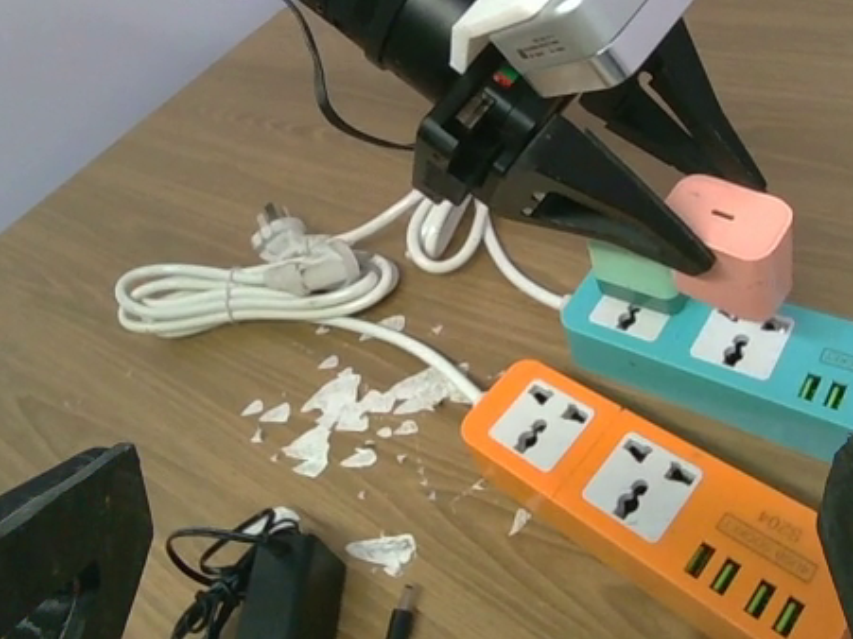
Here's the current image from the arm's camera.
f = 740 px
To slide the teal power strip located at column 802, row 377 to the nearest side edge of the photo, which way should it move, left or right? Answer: right
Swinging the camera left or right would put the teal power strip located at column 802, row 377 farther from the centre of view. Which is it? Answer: left
